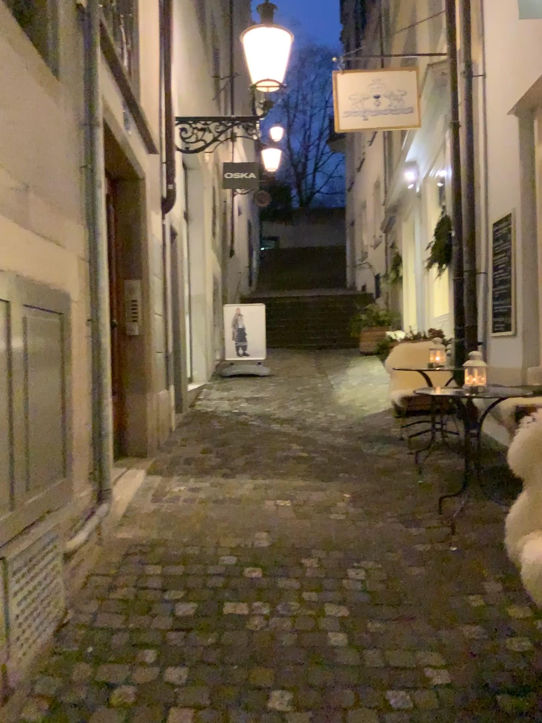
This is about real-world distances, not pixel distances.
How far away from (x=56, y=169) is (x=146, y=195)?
216 centimetres

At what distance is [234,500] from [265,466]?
76 cm

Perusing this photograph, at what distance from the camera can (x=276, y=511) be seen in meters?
3.45

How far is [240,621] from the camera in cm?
229

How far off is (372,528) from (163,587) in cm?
122

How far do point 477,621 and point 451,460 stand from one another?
2091 mm

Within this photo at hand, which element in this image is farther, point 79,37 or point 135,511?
point 135,511

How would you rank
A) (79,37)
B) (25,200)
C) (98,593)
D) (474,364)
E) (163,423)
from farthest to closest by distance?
(163,423) > (474,364) > (79,37) > (98,593) > (25,200)

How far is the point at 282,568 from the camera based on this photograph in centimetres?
274

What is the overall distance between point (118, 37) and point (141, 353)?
2.15 metres

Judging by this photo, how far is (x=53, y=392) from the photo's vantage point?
7.55ft

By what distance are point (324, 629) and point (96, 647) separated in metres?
0.83

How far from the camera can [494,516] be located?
3320 mm

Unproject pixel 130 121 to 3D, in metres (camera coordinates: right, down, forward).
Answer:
(-0.90, -1.49, 3.86)

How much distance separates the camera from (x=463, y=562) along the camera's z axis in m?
2.83

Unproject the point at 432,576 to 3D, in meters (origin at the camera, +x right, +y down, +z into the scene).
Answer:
(0.73, 1.00, 2.69)

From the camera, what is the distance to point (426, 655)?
2.12 metres

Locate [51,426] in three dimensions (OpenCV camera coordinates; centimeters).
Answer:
(-83, 27, 226)

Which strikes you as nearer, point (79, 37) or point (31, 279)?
point (31, 279)

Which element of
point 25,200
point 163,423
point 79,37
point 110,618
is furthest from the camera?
point 163,423

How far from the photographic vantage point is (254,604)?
2.41 m

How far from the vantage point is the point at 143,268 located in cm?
450
